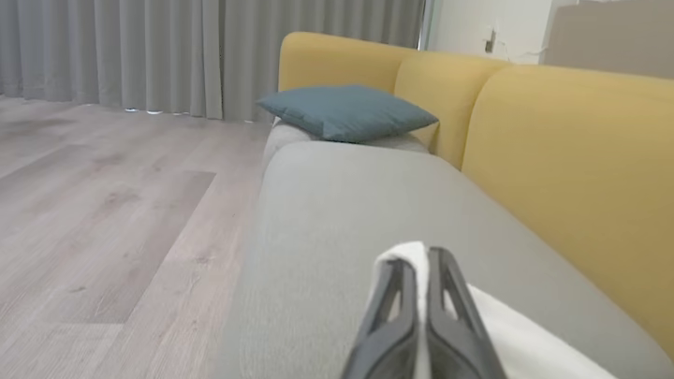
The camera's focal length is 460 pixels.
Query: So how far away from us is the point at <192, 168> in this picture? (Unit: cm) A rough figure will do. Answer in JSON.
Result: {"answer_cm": 224}
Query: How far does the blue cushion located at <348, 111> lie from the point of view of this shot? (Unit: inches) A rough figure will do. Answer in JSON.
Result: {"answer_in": 60}
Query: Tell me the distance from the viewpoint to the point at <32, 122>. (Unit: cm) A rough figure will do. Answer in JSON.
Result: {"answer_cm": 280}
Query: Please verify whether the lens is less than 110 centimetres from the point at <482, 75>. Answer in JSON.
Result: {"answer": false}
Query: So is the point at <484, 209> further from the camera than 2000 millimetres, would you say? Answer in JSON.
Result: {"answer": false}
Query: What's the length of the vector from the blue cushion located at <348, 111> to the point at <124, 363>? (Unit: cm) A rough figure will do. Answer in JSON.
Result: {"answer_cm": 95}
